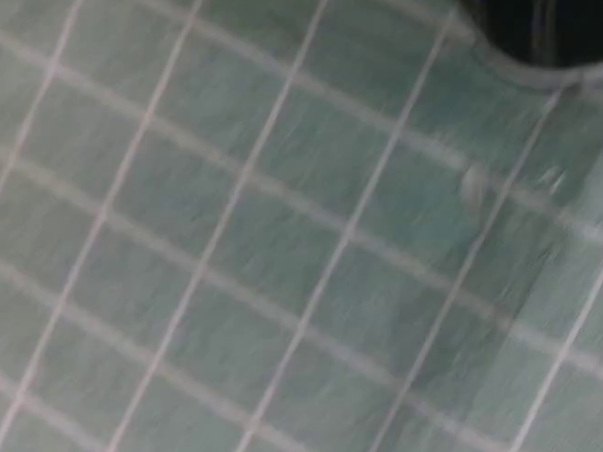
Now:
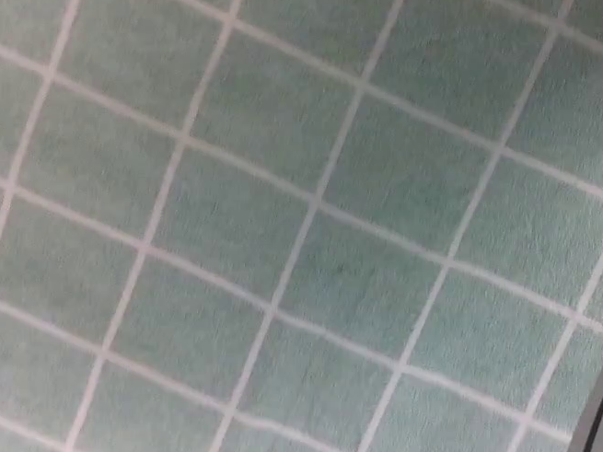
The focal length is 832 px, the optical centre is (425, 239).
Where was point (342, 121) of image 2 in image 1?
[395, 397]
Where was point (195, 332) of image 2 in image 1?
out of view
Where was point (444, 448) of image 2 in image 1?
out of view
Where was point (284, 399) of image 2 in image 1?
out of view
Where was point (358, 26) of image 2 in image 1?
[412, 319]
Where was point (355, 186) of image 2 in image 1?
out of view
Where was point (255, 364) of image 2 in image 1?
out of view
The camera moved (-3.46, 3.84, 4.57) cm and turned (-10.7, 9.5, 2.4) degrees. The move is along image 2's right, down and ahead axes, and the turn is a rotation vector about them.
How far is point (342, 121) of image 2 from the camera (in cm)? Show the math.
Match in image 1: (395, 397)
Lens distortion: small
Without the rotation = (395, 397) rotated by (10.7, -9.5, -2.4) degrees = (260, 245)
Parallax in y = 245 − 121 = 124 px
Pixels from centre = 245 − 239 = 6 px
Depth = (focal length × move down − pixels from centre × move ahead) / parallax = (832 × 3.84 − 6 × 4.57) / 124 = (3194.88 − 27.42) / 124 = 3167.46 / 124 = 25.5 cm
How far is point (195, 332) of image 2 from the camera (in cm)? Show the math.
Match in image 1: out of view, so can't triangulate
Depth ≈ 27.2 cm
